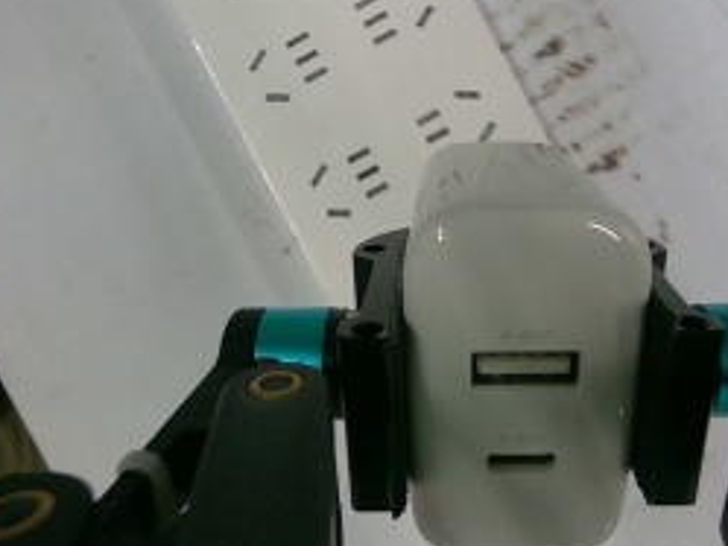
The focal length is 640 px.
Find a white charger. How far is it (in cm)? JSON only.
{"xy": [524, 264], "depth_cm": 8.3}
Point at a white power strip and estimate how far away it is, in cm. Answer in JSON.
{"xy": [361, 74], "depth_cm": 20.3}
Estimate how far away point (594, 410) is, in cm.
9.0
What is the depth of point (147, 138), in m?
0.23
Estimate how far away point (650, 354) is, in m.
0.09
